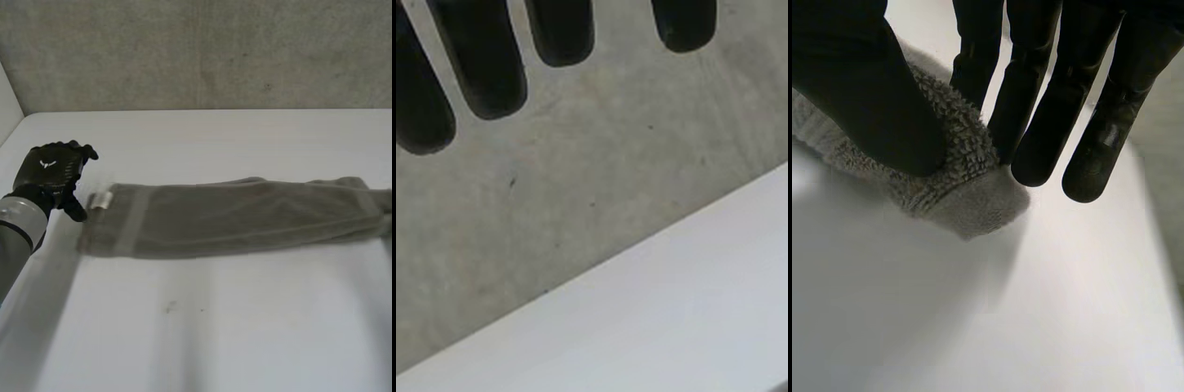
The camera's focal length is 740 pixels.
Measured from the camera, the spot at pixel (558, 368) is 495 millimetres away.
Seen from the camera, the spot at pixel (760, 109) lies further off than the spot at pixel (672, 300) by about 172 millimetres.
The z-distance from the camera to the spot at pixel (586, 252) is 667 millimetres.
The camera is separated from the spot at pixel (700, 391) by 375 millimetres.
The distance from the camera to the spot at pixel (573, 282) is 660 millimetres.
